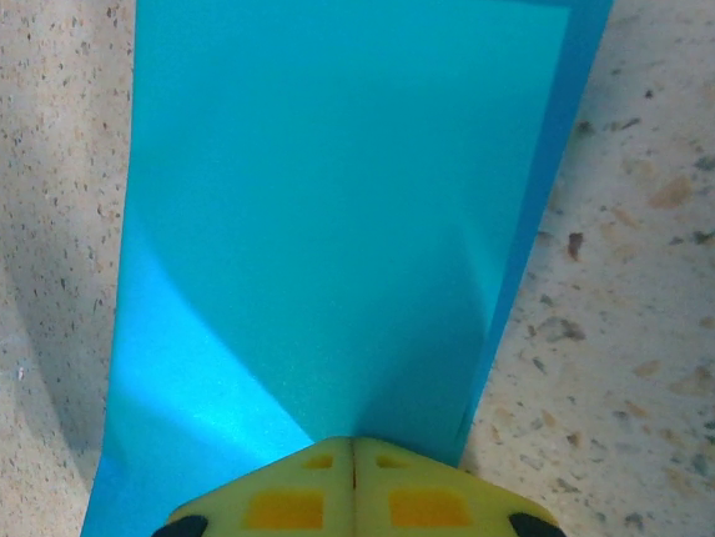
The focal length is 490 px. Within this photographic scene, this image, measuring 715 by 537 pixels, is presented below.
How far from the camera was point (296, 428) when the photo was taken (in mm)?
100

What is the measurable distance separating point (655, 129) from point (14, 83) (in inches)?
8.30

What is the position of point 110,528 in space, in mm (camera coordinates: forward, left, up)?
(154, 80, -85)

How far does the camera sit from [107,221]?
0.15 metres

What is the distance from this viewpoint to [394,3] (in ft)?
0.25

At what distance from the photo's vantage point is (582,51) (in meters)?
0.06

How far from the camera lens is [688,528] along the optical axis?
0.200ft

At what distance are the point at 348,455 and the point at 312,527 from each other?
16 mm

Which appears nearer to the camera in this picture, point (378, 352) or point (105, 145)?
point (378, 352)

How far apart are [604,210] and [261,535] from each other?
0.197 ft

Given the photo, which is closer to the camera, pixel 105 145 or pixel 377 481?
pixel 377 481

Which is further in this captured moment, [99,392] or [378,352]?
[99,392]

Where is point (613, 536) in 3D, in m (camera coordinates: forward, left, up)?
(0.066, -0.035, -0.037)

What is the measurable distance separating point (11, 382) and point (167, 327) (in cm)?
15.3

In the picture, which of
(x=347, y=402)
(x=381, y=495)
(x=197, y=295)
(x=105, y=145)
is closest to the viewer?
(x=381, y=495)

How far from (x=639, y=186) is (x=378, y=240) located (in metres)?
0.04

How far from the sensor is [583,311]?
0.218 feet

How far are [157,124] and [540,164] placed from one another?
0.282ft

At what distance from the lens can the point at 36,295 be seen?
0.619 feet

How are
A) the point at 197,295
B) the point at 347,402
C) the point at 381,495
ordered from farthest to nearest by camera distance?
the point at 197,295 → the point at 347,402 → the point at 381,495

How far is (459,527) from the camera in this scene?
0.06 m

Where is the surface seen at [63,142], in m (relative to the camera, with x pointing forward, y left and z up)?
(0.160, 0.098, 0.042)

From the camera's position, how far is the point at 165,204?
11.5cm
